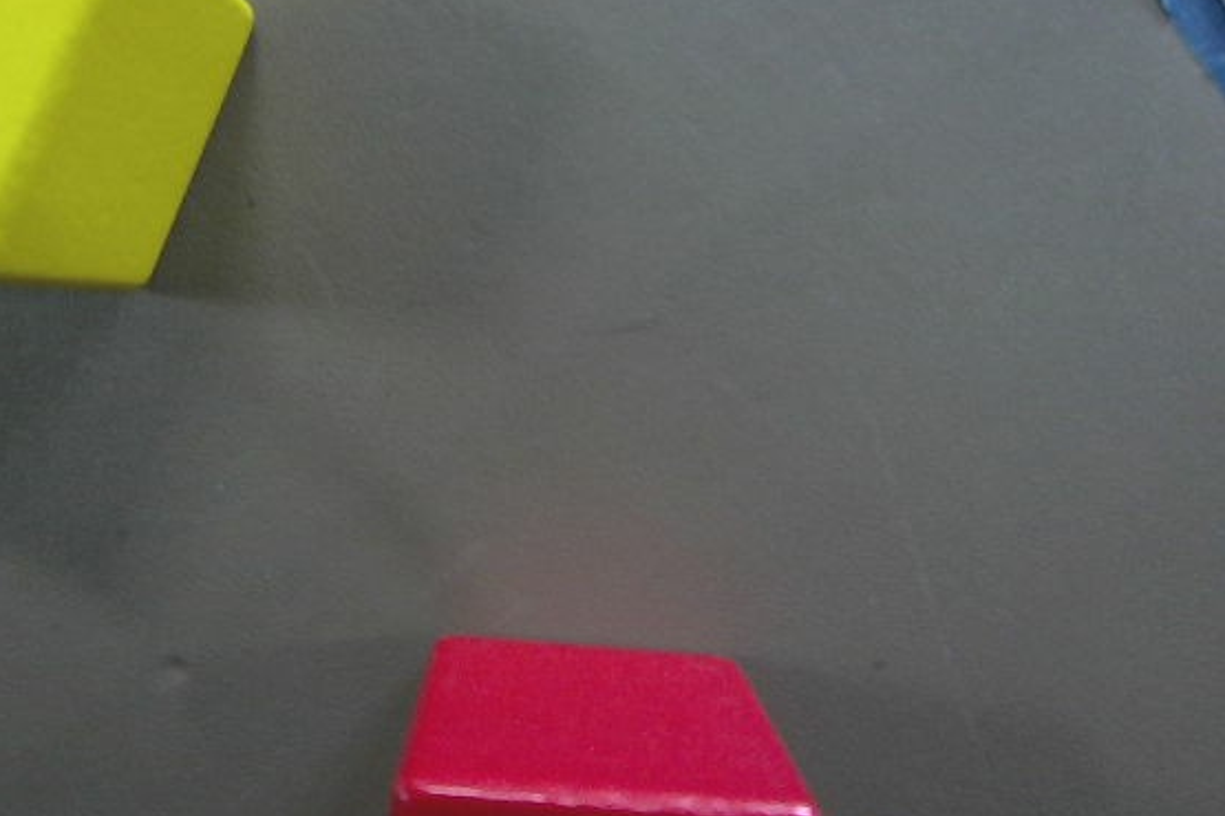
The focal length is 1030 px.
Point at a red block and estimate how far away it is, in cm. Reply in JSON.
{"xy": [539, 739], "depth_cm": 12.8}
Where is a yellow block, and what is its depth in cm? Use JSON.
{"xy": [29, 43], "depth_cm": 11.5}
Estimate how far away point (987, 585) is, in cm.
16.6
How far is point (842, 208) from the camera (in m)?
0.17
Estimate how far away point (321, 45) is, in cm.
16.5
